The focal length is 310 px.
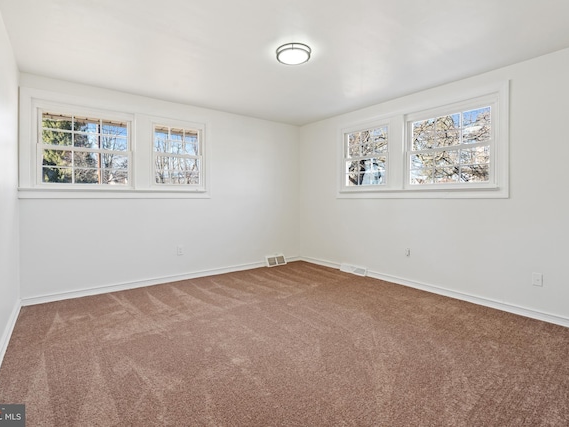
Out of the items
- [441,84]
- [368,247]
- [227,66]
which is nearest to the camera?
[227,66]

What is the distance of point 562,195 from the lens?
303cm

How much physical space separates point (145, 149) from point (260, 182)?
1965 mm

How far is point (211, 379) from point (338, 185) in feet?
12.6

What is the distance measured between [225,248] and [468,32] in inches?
158

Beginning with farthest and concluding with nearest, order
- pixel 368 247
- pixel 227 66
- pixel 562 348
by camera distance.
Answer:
pixel 368 247 → pixel 227 66 → pixel 562 348

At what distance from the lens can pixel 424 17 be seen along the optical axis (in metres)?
2.45

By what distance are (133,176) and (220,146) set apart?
4.63 ft

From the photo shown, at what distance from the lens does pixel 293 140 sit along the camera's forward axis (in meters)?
5.94

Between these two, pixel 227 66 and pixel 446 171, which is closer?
pixel 227 66

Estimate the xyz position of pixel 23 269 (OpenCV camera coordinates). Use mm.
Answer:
(-2873, 616, 3374)

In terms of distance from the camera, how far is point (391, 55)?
308cm

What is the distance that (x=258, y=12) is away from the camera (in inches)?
93.1

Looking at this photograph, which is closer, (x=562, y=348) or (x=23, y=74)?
(x=562, y=348)

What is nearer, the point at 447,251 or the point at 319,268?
the point at 447,251

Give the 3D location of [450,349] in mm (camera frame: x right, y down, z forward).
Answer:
(1299, 1066, 2498)

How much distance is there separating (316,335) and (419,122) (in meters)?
3.19

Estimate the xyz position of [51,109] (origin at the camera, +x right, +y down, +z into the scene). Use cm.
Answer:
(-271, -121, 357)

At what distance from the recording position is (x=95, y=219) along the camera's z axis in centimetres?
384

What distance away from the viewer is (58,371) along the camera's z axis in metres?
2.10

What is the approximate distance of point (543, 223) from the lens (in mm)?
3146

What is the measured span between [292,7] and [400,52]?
126 centimetres

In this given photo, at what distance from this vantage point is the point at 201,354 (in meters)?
2.37
